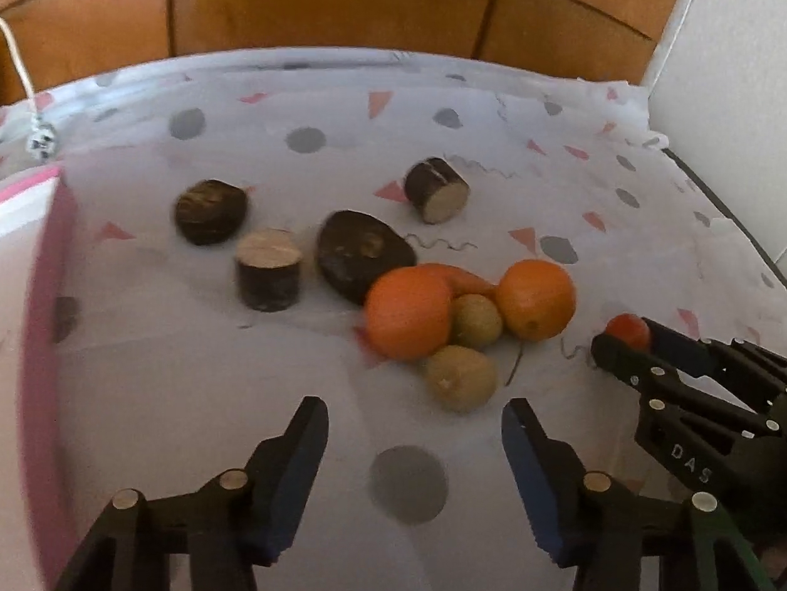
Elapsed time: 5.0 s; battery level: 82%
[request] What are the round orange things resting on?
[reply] Tablecloth
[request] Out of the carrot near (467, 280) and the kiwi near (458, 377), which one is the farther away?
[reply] carrot
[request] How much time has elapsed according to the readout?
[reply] The elapsed time is 5.0 s.
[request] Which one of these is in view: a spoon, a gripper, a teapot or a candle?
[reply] Gripper
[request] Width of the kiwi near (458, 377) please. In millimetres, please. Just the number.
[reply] 29
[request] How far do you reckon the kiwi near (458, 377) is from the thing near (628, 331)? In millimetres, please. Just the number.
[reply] 103
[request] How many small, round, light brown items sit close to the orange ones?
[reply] There are two small, round, light brown items.
